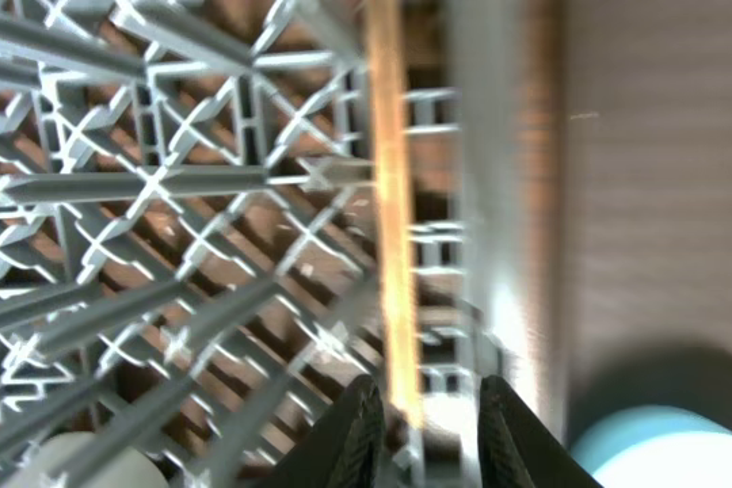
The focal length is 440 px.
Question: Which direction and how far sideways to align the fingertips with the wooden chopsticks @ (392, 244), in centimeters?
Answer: 1.3 cm to the left to line up with the wooden chopsticks @ (392, 244).

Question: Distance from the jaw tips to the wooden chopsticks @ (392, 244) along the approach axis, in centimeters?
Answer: Approximately 11.0 cm.

